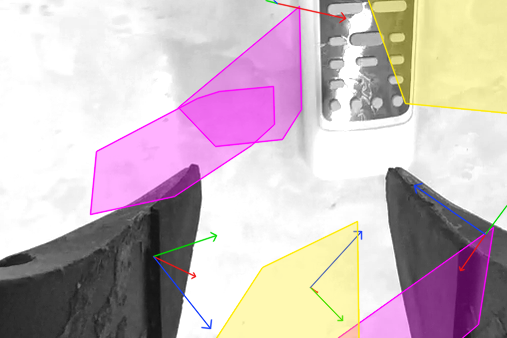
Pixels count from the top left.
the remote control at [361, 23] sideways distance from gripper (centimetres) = right: 2.9
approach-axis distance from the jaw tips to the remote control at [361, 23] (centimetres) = 7.0
